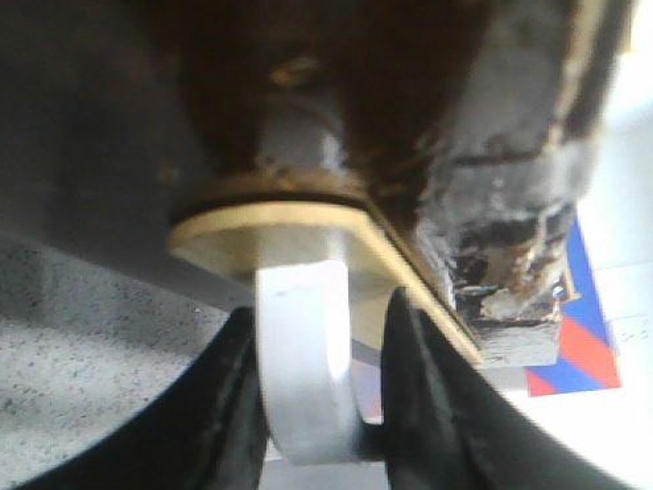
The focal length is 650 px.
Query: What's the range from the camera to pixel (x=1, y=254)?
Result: 24.0 centimeters
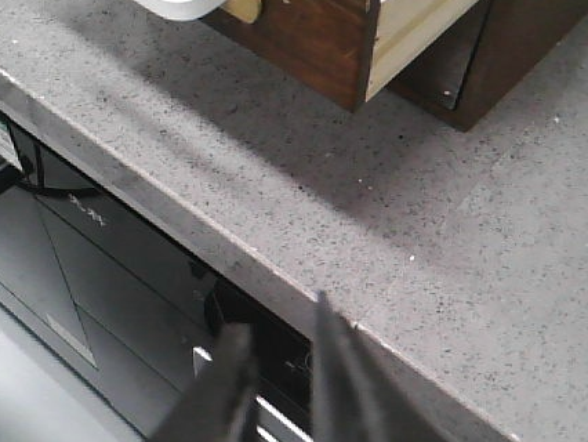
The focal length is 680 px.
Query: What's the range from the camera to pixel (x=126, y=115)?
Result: 46.6 centimeters
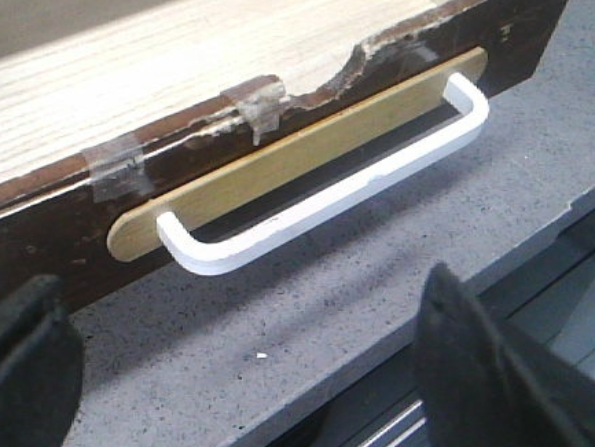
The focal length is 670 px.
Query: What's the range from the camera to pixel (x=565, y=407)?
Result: 7.8 centimeters
